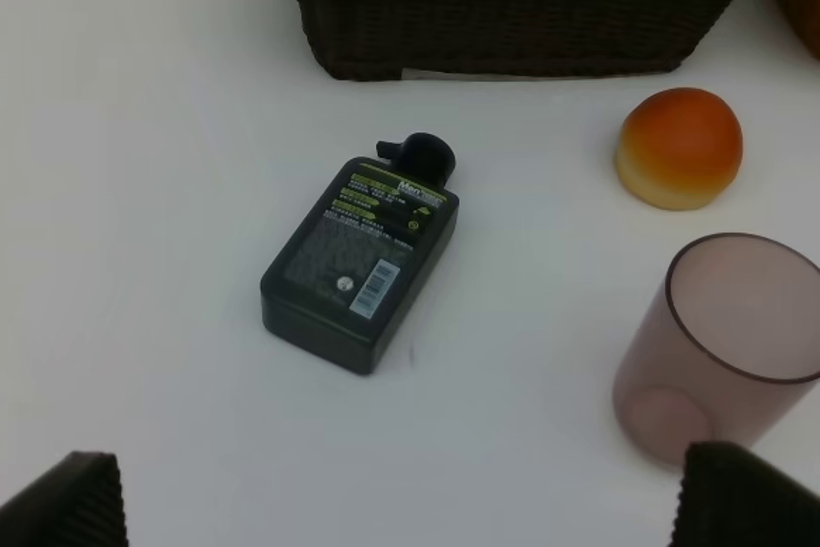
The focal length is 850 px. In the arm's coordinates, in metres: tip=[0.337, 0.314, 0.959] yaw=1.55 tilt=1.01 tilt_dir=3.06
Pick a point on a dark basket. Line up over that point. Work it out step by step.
Dark basket: pixel (510, 21)
Going straight down, the gripper lands: below the image
Error right in the image ≈ 0.097 m
Error up in the image ≈ 0.349 m
Image right, in the arm's axes = (cos(yaw), sin(yaw)) = (cos(1.55), sin(1.55)) = (0.021, 1.000)
Image up, in the arm's axes = (-sin(yaw), cos(yaw)) = (-1.000, 0.021)
Move = error right × image right + error up × image up = 0.097 × (0.021, 1.000) + 0.349 × (-1.000, 0.021) = (-0.347, 0.104) m
Goal = tip + move = (0.337, 0.314) + (-0.347, 0.104) = (-0.010, 0.418) m
Distance to move = √((-0.347)² + 0.104²) = 0.362 m
Already lined up (within 0.02 m)? 0.362 ≥ 0.02, so no
